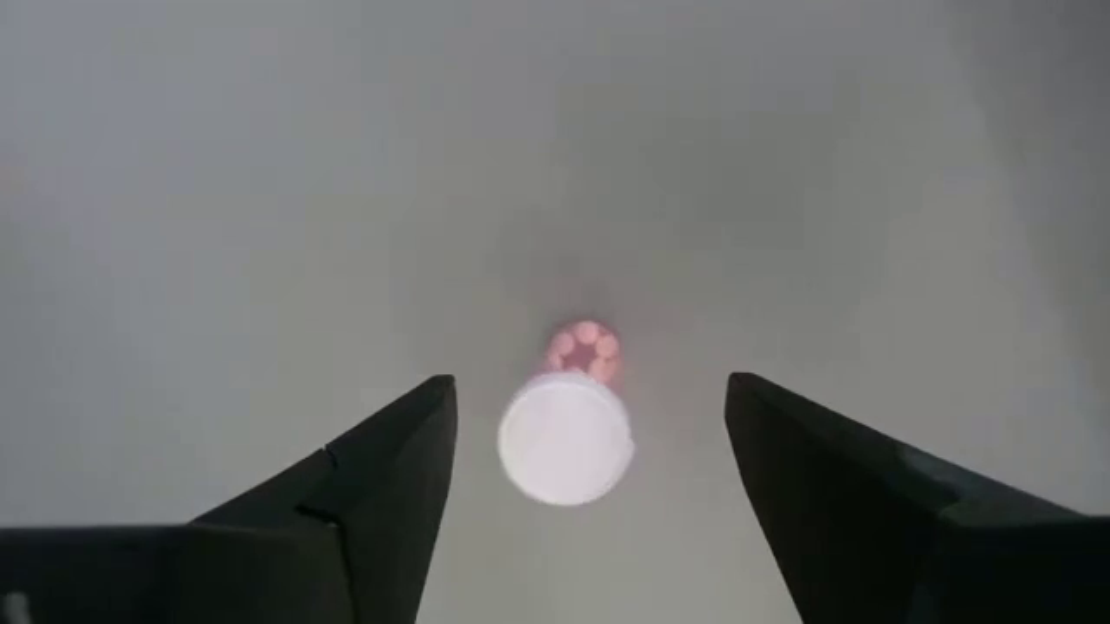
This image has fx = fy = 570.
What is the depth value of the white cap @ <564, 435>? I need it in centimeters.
11 cm.
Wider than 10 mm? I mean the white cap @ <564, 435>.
Yes.
